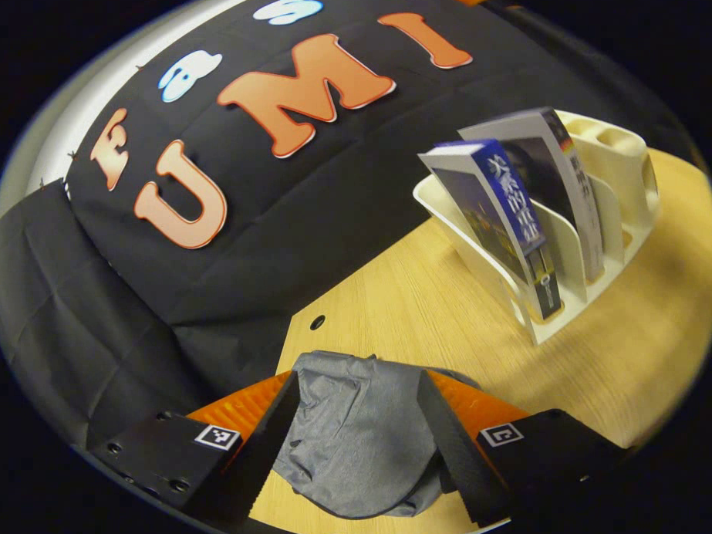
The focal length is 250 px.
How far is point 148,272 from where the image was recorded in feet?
2.25

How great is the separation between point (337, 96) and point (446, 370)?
2.370 feet

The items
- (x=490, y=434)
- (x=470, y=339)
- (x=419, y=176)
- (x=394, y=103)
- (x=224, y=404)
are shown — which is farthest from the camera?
(x=419, y=176)

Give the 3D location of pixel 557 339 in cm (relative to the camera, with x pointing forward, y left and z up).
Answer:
(22.7, -26.0, -10.4)

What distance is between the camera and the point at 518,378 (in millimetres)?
231

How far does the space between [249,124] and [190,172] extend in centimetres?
23.0

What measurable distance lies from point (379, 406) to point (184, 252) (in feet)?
2.52

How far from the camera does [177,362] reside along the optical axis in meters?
0.75

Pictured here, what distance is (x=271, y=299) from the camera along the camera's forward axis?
82.8cm

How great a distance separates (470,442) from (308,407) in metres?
0.41

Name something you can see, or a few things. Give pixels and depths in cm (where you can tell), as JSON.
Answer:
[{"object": "wooden table", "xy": [416, 297], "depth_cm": 50.4}, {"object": "blue-spined book", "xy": [504, 220], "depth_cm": 21.0}, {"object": "grey schoolbag", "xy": [354, 444], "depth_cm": 26.9}, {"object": "white bookshelf", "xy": [620, 174]}, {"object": "white-and-dark book", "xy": [558, 174]}]

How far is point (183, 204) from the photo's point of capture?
0.60 meters

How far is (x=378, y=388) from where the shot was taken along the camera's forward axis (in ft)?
1.08

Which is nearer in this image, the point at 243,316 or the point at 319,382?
the point at 319,382

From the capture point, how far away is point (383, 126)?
56.2 cm

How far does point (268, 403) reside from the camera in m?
0.10

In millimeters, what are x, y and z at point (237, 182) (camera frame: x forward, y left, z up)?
(603, 330, 273)

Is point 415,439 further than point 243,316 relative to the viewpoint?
No
